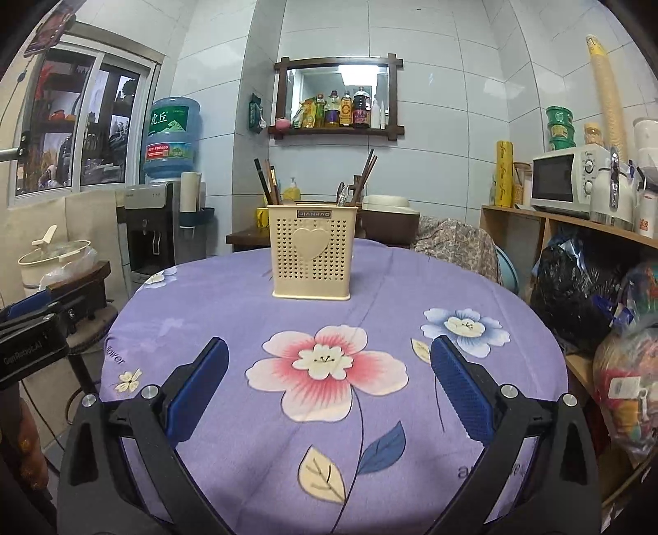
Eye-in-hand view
* **depth reading for the surface at (274, 145) (centimetres):** 138.5
* **measured depth of the surface at (424, 137) (centimetres):** 122.6
* **camera depth of the surface at (325, 426) (centimetres):** 17.5
